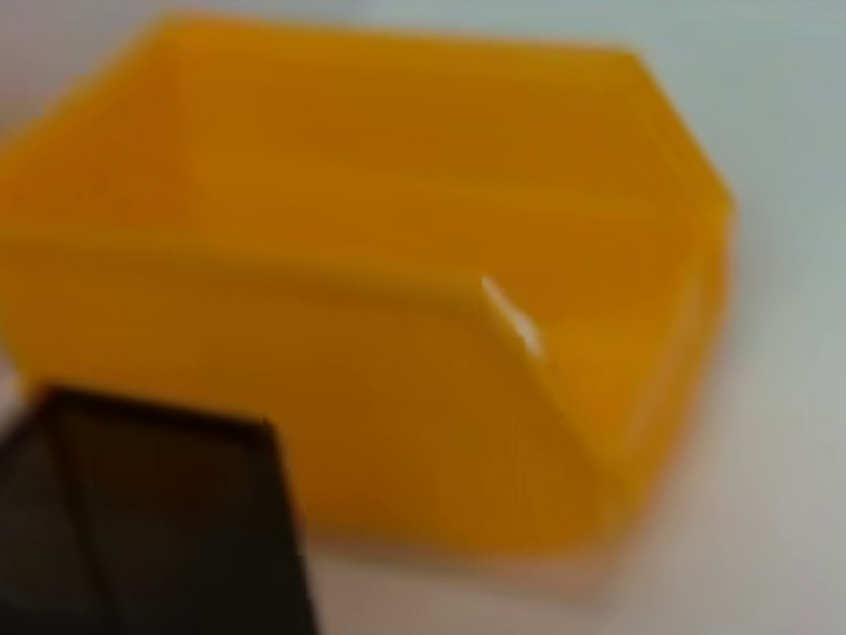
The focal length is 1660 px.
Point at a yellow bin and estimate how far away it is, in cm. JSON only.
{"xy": [184, 195], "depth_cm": 63.1}
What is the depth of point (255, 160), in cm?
62.8
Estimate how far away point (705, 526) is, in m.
0.532
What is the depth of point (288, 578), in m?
0.431
